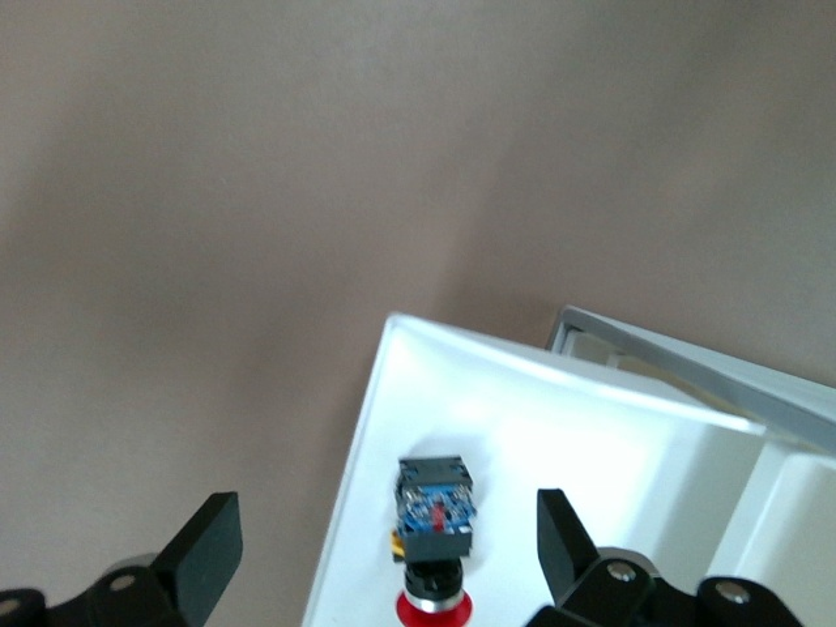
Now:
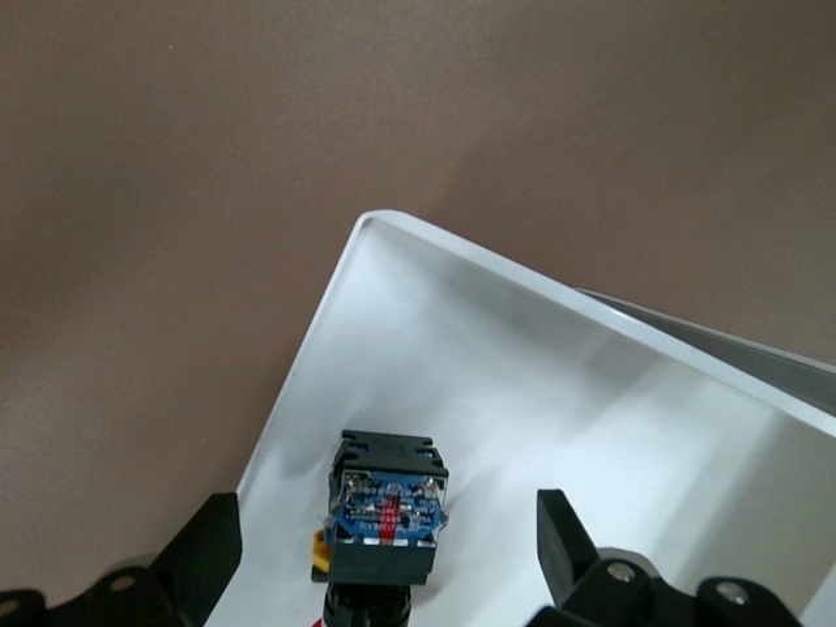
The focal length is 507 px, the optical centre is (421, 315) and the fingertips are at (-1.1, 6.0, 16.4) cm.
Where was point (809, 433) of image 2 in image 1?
[735, 432]
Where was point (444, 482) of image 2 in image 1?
[471, 487]
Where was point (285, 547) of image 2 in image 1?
[372, 543]
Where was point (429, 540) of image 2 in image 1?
[467, 526]
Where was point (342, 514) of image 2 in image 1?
[407, 516]
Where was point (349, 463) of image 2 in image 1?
[406, 482]
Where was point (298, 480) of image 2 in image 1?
[374, 496]
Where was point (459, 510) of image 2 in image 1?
[488, 502]
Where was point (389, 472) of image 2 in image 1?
[433, 485]
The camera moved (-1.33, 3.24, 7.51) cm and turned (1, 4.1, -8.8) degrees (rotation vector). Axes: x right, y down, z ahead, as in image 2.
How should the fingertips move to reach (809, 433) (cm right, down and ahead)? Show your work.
In image 1: (735, 432)
Lens distortion: small
Without the rotation = (735, 432) rotated by (-1, -4.1, 8.8) degrees = (667, 479)
Disparity in x = 667 - 809 = -142 px
Pixels from centre = 667 - 421 = 246 px
Depth = (focal length · move right - pixels from centre · move ahead) / disparity = (507 · (-1.33) - 246 · 7.51) / (-142) = (-674.31 - 1847.46) / (-142) = -2521.77 / (-142) = 17.8 cm
Right of the camera ≈ 13.8 cm
Down from the camera ≈ 4.2 cm
Offset = (right, down, depth) - fingertips = (13.8, 4.2, 17.8) - (-1.1, 6.0, 16.4) = (14.9, -1.8, 1.4) cm
Between the fingers? no
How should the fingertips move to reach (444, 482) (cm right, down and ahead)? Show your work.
In image 1: (471, 487)
Lens distortion: small
Without the rotation = (471, 487) rotated by (-1, -4.1, 8.8) degrees = (407, 499)
Disparity in x = 407 - 444 = -37 px
Pixels from centre = 407 - 421 = -14 px
Depth = (focal length · move right - pixels from centre · move ahead) / disparity = (507 · (-1.33) - (-14) · 7.51) / (-37) = (-674.31 - (-105.14)) / (-37) = -569.17 / (-37) = 15.4 cm
Right of the camera = (x - centre x) · depth / focal length = (444 - 421) · 15.4 / 507 = 0.7 cm
Down from the camera = (y - centre y) · depth / focal length = (482 - 315) · 15.4 / 507 = 5.1 cm
Offset = (right, down, depth) - fingertips = (0.7, 5.1, 15.4) - (-1.1, 6.0, 16.4) = (1.8, -0.9, -1.0) cm
Between the fingers? yes
